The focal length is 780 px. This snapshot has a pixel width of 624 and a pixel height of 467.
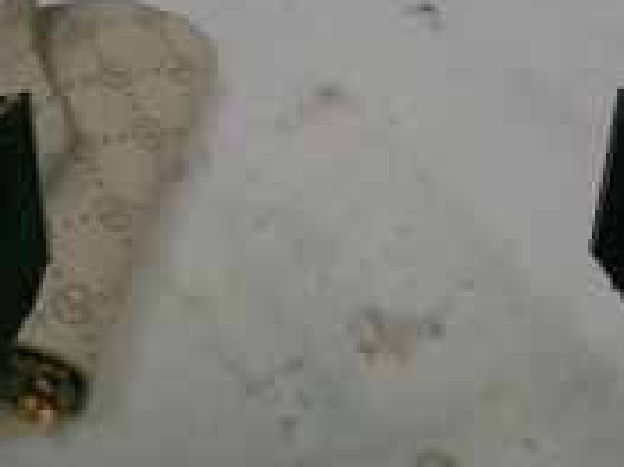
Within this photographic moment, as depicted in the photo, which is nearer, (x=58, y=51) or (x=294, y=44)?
(x=58, y=51)

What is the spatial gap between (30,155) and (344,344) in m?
0.093

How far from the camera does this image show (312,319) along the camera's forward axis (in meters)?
0.181

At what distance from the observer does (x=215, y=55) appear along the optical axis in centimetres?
23.0

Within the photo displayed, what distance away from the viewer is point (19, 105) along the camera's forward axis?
0.100 m

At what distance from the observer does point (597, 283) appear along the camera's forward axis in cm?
19.1

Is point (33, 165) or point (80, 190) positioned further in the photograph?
point (80, 190)

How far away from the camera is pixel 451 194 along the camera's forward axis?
0.204 m

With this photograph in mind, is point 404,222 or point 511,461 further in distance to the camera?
point 404,222

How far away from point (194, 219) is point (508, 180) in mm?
83

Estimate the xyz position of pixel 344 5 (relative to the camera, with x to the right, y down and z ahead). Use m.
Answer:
(0.010, -0.074, 0.246)

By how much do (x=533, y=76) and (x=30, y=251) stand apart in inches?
6.75

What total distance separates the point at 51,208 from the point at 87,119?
26 mm

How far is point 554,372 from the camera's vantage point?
177 millimetres

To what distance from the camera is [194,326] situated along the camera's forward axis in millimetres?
178

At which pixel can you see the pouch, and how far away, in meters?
(101, 137), 0.178 meters

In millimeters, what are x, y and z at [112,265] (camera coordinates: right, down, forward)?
(-44, 7, 167)

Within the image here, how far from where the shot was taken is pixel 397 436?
0.545 feet
